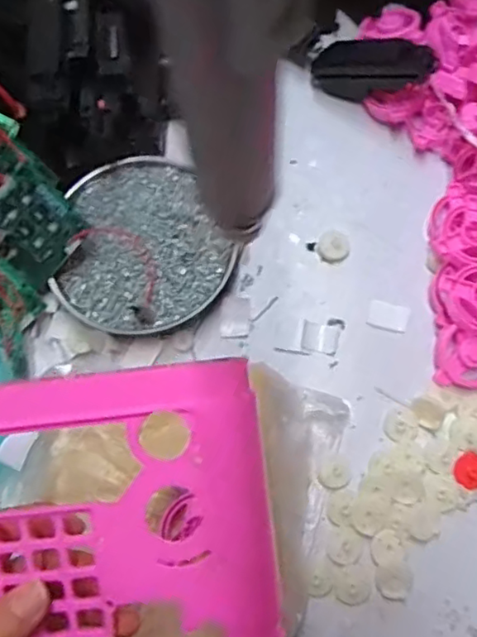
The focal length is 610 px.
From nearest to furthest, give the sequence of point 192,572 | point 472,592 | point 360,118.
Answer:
point 192,572 < point 472,592 < point 360,118

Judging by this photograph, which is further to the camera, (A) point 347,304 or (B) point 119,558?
(A) point 347,304

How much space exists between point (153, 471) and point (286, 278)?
0.23m

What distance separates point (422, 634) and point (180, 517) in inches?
8.19

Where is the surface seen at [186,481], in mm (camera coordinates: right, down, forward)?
(-22, 69, 263)

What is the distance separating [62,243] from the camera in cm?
44.5

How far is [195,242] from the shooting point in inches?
18.03

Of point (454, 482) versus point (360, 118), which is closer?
point (454, 482)

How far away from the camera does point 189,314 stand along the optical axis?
0.45 metres

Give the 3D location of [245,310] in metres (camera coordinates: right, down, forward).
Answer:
(0.006, -0.006, 0.450)

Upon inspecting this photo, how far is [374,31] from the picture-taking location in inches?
19.08

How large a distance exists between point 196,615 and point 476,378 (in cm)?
24.9

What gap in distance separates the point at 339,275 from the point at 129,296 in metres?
0.15

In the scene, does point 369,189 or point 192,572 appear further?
point 369,189

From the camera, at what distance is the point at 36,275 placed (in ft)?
1.47

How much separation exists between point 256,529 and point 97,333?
0.715 feet

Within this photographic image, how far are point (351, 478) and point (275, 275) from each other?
158mm

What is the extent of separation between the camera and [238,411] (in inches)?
10.34

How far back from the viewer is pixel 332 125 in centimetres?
49.5

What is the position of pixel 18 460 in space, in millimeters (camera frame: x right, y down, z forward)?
(-139, 91, 404)

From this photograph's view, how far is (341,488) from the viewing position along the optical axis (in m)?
0.40

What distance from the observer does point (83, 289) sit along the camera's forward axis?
1.492ft

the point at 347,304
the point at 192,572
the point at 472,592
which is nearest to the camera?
the point at 192,572
